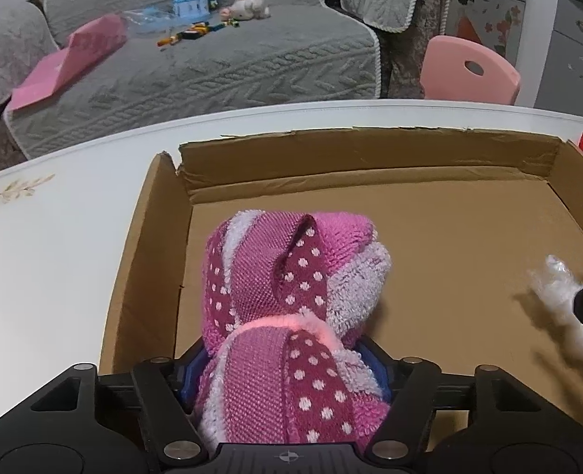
Operator: How far do you reckon the surface at column 290, row 447 is from the surface at column 400, row 76?
Robot: Around 109.3 centimetres
Operator: Which is closest to the camera between the surface at column 400, row 76 and the surface at column 271, row 376?
Robot: The surface at column 271, row 376
Operator: How far away from the viewer does the surface at column 329, row 417 sit?
Robot: Around 8.1 centimetres
Operator: I'm trying to figure out how much farther back the surface at column 62, row 61 is than the surface at column 290, row 447. Any idea?
Robot: Around 68.6 centimetres
Operator: Quick one: depth of the surface at column 215, row 269?
Robot: Around 12.7 centimetres
Operator: How far back from the lens is the surface at column 431, row 255?
Robot: Around 20.8 centimetres
Operator: need distance the surface at column 329, row 417 to the surface at column 62, row 61
Robot: Around 107.2 centimetres
